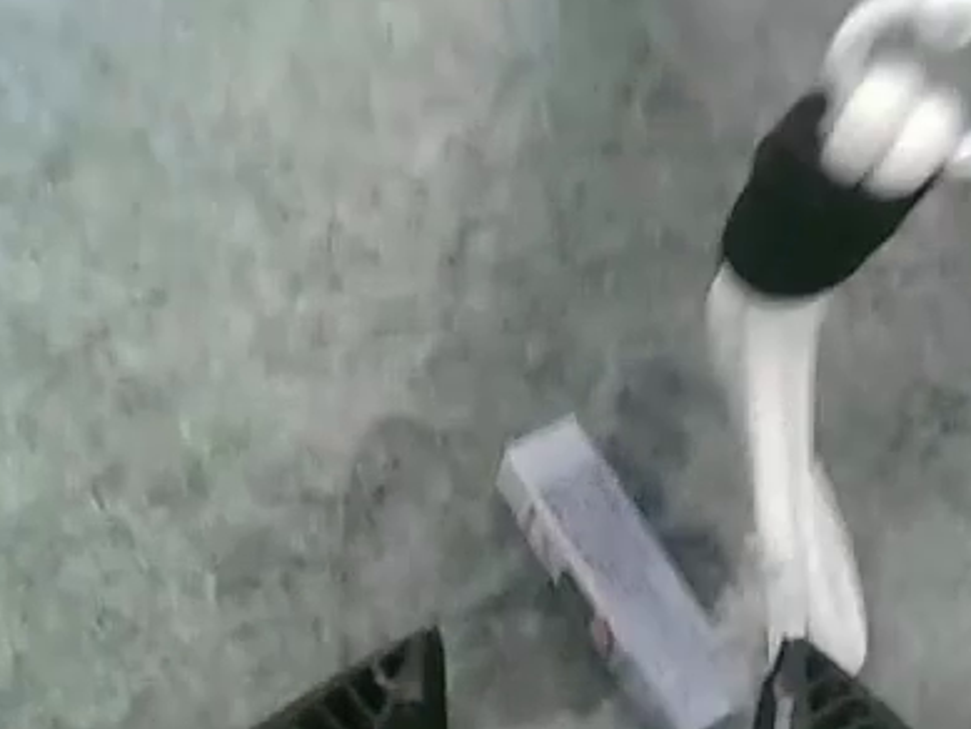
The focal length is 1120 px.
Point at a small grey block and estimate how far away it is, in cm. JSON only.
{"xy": [620, 577], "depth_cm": 19.2}
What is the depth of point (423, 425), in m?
0.212
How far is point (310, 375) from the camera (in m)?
0.214
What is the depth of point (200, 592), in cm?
20.1
